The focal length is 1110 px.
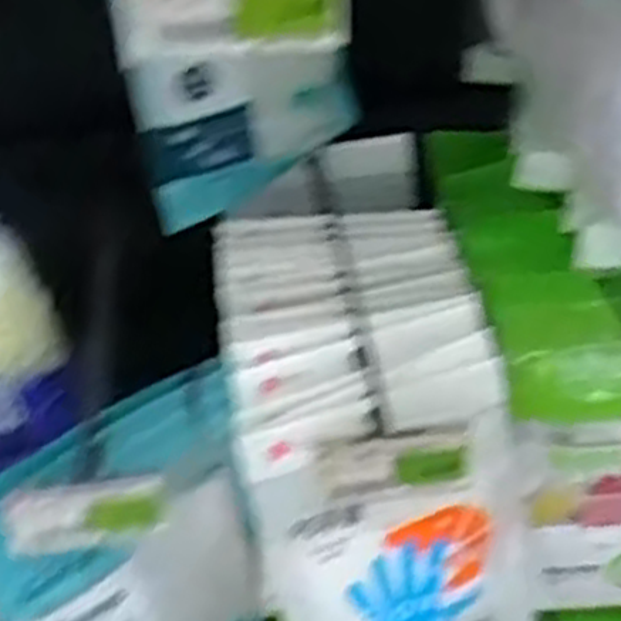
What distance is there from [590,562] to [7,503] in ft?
1.355

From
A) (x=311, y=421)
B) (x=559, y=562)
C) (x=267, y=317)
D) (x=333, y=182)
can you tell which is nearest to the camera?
(x=311, y=421)

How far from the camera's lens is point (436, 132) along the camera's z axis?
2.873ft

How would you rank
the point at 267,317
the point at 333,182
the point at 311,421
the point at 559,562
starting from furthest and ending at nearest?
1. the point at 333,182
2. the point at 559,562
3. the point at 267,317
4. the point at 311,421

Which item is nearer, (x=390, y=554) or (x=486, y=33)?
(x=390, y=554)

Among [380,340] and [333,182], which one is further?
[333,182]

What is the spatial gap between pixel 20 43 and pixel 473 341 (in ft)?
1.297

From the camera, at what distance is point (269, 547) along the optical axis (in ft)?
2.160

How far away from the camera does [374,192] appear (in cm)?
88.9

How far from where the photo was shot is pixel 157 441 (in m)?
0.673

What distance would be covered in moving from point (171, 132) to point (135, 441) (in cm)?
22.7

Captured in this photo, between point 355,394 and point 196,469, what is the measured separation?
0.389 feet

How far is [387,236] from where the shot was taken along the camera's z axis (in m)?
0.760

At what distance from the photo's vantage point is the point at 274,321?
0.699 m

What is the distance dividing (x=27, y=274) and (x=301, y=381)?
0.198m

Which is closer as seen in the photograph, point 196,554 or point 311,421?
point 311,421

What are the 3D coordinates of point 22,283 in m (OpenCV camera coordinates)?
(-0.188, -0.018, 0.721)

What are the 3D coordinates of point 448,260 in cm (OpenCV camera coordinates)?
(9.3, -3.4, 74.9)

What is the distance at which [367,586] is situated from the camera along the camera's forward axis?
67.2 centimetres

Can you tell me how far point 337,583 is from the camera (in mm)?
668

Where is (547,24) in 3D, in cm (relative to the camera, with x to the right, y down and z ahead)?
(13.3, -15.9, 60.8)

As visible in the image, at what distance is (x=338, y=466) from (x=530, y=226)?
0.918 feet

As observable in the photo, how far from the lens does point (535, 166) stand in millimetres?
668
